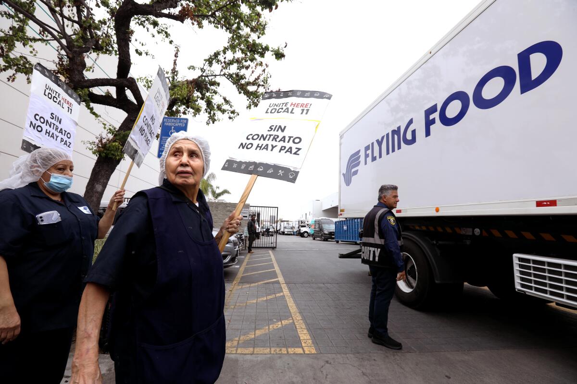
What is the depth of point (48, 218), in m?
1.857
